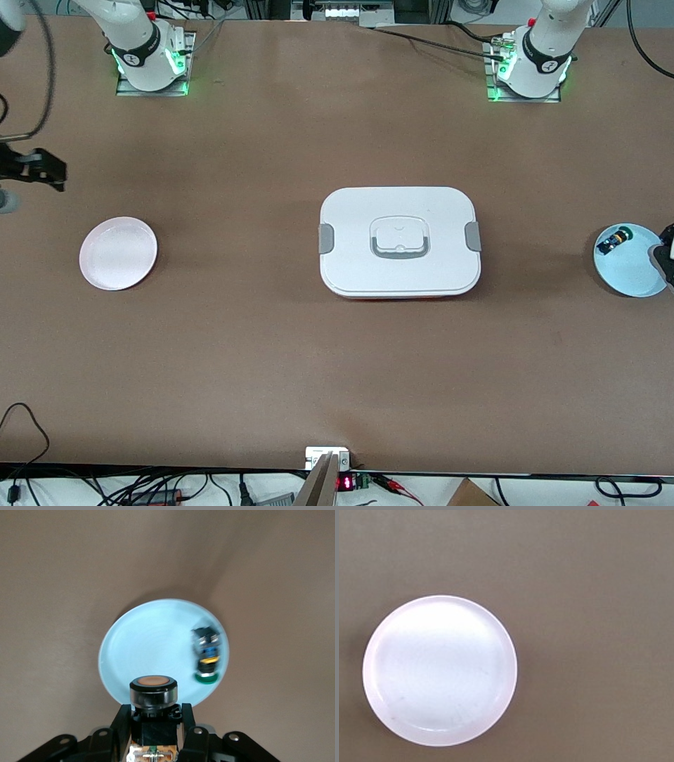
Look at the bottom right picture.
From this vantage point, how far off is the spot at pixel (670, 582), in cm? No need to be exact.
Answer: Roughly 59 cm from the viewpoint.
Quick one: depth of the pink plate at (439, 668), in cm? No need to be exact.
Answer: 54 cm from the camera.
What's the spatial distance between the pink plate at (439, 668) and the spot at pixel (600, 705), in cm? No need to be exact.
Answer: Approximately 21 cm.
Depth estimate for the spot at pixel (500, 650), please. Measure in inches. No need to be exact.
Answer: Roughly 21 in.
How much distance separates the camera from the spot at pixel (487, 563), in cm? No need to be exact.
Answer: Depth: 54 cm.
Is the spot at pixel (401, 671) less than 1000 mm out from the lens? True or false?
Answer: True
